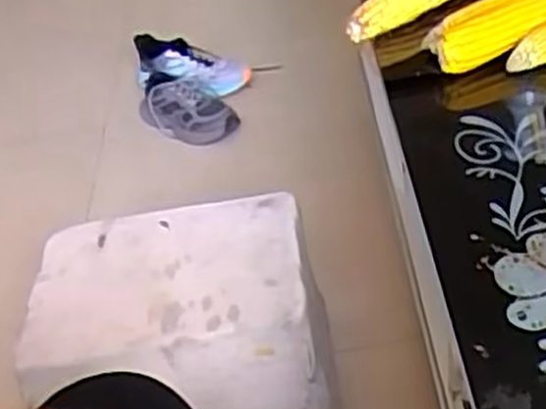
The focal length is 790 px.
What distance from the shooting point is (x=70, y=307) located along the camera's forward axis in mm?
1061

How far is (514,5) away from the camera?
0.830 metres

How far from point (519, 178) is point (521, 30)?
21.7 cm

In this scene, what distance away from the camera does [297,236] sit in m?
1.051

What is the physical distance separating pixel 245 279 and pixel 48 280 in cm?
27.7

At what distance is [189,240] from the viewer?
111.3cm

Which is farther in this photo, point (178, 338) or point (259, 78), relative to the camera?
point (259, 78)

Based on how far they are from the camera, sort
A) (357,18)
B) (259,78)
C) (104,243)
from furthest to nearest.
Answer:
(259,78), (104,243), (357,18)

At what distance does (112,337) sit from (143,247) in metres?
0.158

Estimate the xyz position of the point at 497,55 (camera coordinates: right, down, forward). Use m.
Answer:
(0.235, -0.157, 0.819)

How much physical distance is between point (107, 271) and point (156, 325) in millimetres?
169

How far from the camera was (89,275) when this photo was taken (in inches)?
43.35

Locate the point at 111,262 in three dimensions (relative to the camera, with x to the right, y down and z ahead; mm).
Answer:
(-208, 79, 1095)

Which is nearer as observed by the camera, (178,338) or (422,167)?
(422,167)

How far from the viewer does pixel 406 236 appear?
50.02 inches

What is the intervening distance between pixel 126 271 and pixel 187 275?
0.079 meters

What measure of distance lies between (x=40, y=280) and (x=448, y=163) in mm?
617

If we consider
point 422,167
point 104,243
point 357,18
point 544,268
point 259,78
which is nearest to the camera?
point 544,268

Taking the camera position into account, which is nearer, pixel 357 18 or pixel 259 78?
pixel 357 18

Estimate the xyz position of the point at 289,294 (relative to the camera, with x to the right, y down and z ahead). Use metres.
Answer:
(0.020, 0.107, 0.941)

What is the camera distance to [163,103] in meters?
1.800

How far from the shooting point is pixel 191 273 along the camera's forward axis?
1041 millimetres

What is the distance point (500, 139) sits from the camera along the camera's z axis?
72.0 centimetres
